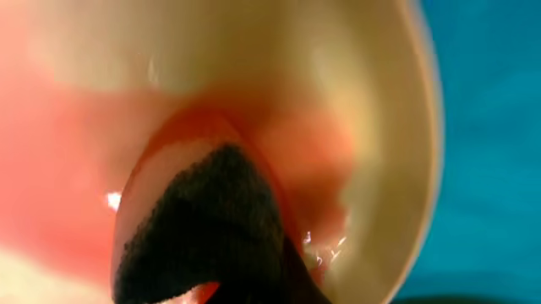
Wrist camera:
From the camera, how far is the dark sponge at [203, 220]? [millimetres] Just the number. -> 75
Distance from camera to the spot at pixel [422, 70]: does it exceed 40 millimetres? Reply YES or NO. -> YES
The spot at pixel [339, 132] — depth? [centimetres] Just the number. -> 9.0
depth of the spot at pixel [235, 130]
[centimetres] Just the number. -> 8.6
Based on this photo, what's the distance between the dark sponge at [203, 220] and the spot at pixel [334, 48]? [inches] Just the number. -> 2.4
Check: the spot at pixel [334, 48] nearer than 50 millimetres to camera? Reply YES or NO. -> NO
